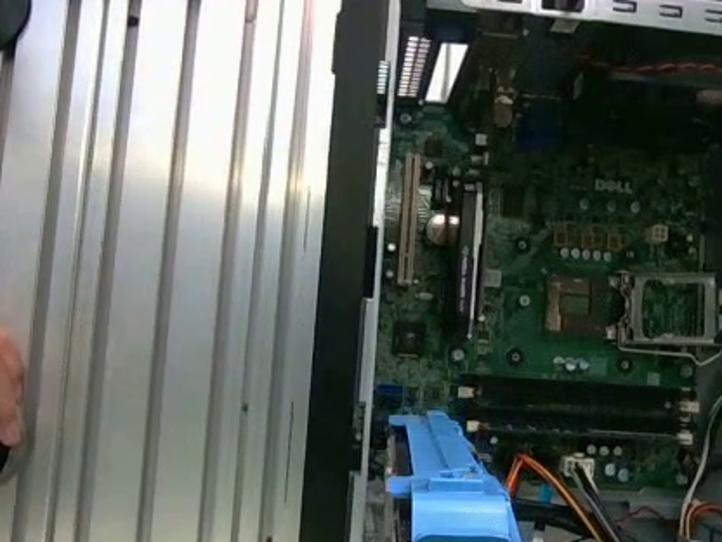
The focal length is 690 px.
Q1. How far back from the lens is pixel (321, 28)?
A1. 0.497 m.

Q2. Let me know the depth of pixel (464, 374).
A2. 0.433 m.

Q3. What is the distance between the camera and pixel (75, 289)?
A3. 0.469 m.

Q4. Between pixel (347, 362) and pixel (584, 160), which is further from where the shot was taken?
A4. Pixel (584, 160).

